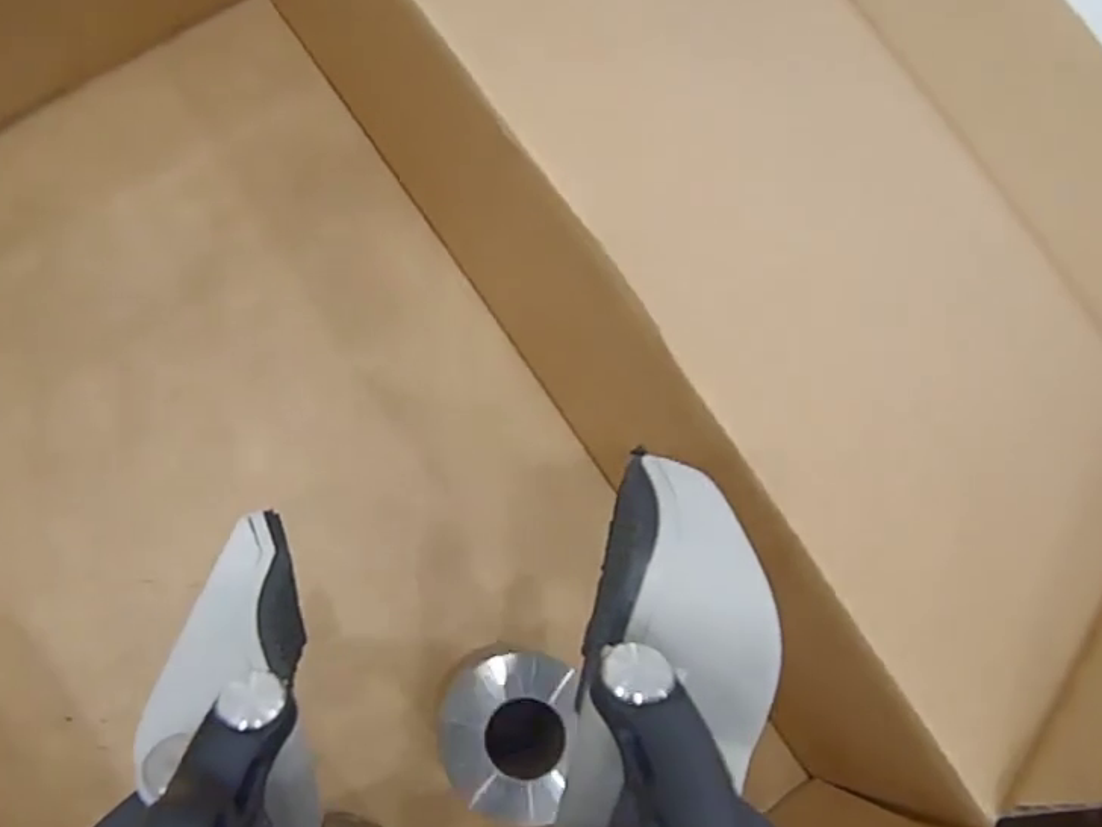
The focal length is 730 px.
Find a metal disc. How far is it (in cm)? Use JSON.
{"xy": [506, 720], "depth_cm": 20.0}
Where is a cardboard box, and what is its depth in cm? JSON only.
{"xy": [62, 237], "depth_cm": 21.9}
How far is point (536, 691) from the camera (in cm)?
20.1
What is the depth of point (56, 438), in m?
0.212
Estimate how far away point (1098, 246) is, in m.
0.241
